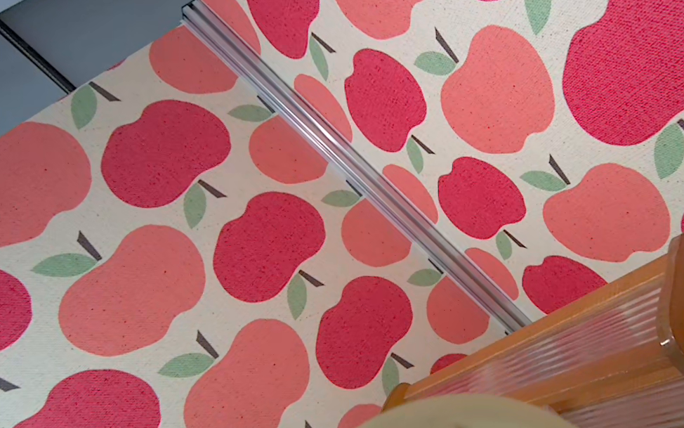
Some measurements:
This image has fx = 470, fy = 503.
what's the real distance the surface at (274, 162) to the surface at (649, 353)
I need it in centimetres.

69.9 cm.

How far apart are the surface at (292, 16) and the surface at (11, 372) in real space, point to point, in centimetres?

58.4 cm.

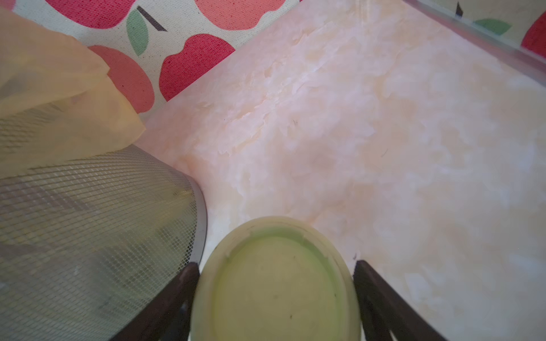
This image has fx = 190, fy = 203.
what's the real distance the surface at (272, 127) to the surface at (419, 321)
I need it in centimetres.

22.0 cm.

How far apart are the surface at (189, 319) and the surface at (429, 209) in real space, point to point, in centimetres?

17.9 cm.

